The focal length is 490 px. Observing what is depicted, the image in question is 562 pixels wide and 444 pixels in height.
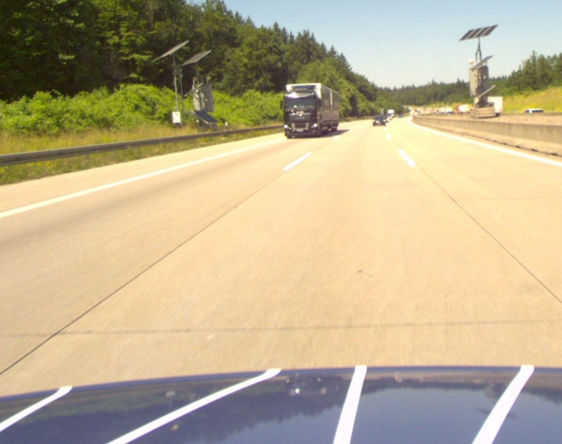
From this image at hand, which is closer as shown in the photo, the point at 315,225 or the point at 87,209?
the point at 315,225

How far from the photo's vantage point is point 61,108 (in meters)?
24.7

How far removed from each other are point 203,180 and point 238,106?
148ft

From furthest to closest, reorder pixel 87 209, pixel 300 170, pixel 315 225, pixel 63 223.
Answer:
pixel 300 170, pixel 87 209, pixel 63 223, pixel 315 225

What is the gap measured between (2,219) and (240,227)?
474 cm

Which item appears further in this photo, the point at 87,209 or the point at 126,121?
the point at 126,121

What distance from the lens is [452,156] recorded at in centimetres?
1702

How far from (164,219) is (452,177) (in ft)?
22.6

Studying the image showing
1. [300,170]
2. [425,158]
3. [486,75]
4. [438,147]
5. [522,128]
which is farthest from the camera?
[486,75]

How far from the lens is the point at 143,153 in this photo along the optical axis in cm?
2283

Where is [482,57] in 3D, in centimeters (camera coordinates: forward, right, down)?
(3180, 1437, -1146)

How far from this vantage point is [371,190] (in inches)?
415

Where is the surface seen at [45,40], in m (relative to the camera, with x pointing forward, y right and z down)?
(41.39, -18.74, -14.79)

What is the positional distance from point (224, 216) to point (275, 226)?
4.70 feet

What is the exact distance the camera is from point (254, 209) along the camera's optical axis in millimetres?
9106

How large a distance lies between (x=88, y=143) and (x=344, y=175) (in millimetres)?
12955

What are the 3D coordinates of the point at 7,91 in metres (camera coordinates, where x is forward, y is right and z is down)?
(40.24, -20.45, -10.26)

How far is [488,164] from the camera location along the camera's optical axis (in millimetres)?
14020

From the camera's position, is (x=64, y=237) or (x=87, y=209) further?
(x=87, y=209)

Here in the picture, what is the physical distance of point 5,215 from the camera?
33.8 feet

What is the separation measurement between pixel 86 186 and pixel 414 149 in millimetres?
12990

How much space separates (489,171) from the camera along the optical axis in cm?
1249

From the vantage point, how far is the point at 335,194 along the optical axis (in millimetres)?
10340
